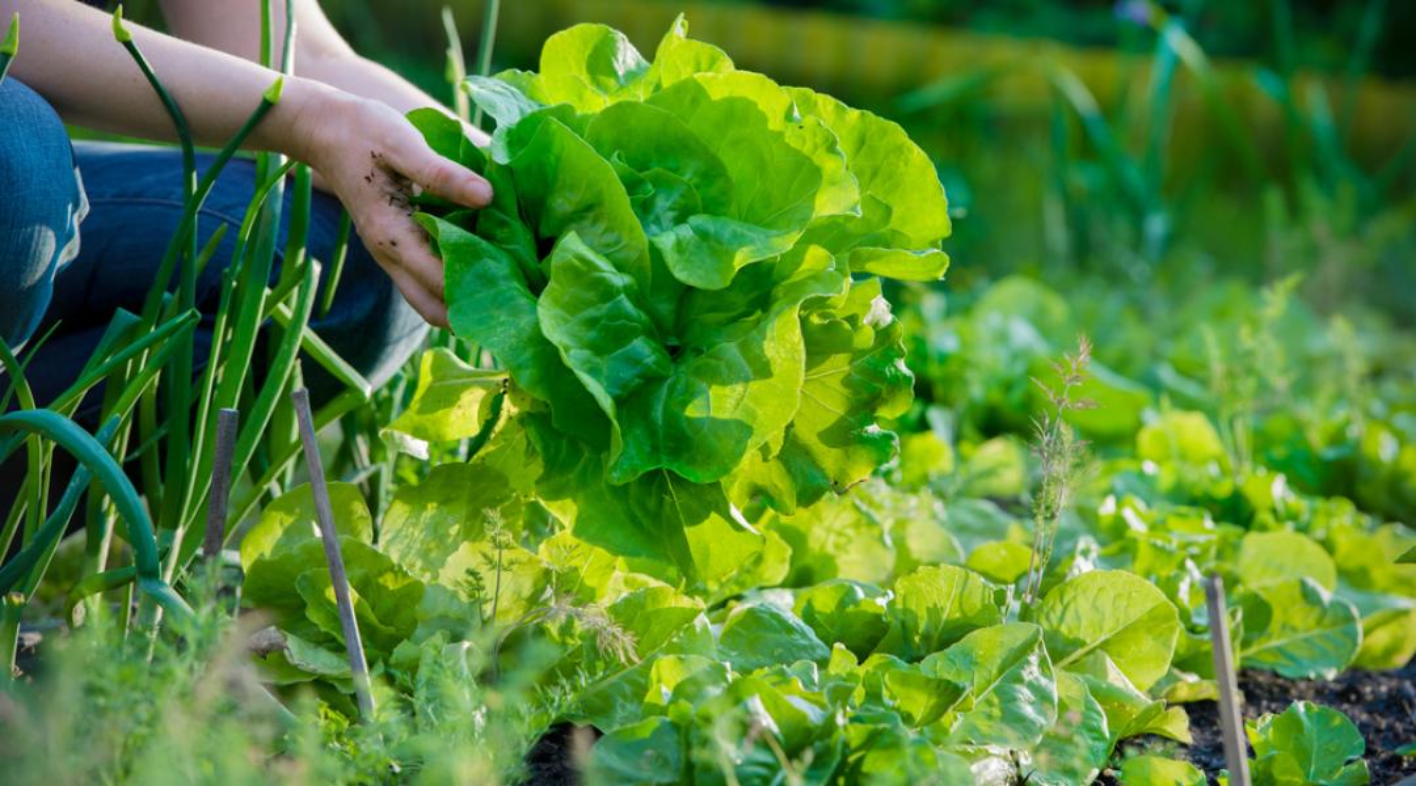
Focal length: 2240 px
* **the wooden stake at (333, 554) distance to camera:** 1.3 m
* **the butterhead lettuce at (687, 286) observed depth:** 1.4 m
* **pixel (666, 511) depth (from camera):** 1.4 m
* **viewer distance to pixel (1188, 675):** 1.6 m
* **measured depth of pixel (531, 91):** 1.4 m
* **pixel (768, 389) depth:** 1.3 m
